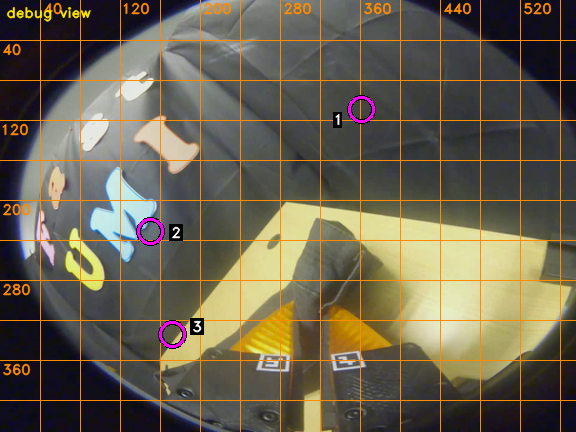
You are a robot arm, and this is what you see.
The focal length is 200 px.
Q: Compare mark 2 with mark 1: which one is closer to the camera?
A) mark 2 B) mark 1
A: B
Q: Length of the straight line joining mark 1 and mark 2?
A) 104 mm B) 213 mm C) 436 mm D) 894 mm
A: D
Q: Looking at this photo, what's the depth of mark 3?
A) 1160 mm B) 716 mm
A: B
